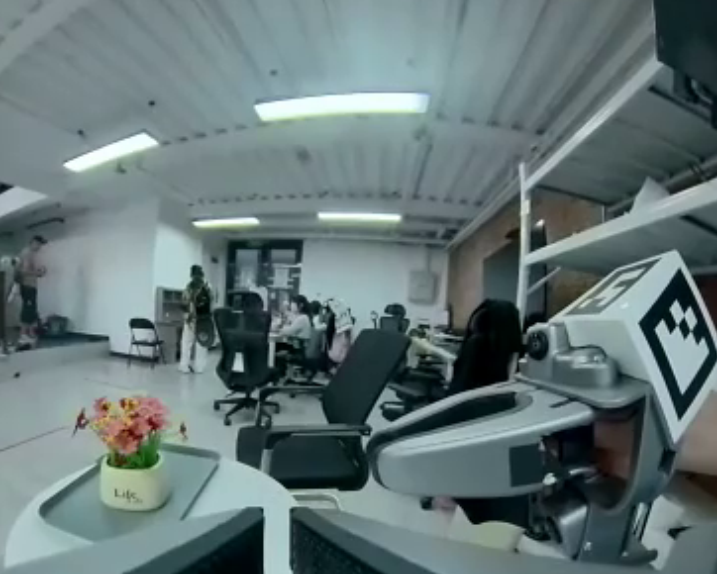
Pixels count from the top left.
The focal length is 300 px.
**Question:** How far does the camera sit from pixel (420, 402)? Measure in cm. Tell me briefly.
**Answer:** Estimated at 185 centimetres.

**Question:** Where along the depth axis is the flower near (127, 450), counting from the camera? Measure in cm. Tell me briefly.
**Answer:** The camera is 29 centimetres from the flower near (127, 450).

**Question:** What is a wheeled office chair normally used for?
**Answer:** It is normally used for sitting at a desk while working.

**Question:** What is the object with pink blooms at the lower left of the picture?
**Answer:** It is a small pot of flowers.

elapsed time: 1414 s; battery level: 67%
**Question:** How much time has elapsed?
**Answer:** The elapsed time is 1414 s.

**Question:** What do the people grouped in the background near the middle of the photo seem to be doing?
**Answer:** They seem to be sitting and working at desks.

